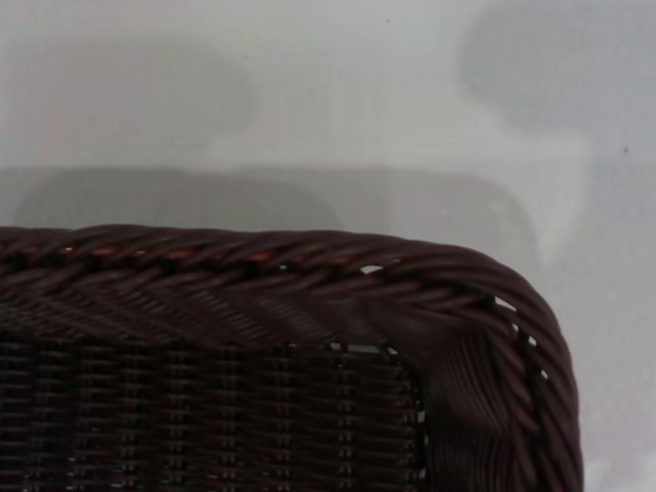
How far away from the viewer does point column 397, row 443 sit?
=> 9.8 inches
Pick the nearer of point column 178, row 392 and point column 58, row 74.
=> point column 178, row 392
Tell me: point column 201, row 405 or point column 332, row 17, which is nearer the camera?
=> point column 201, row 405
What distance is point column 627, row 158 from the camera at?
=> 10.8 inches
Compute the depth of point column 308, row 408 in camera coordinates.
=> 10.0 inches
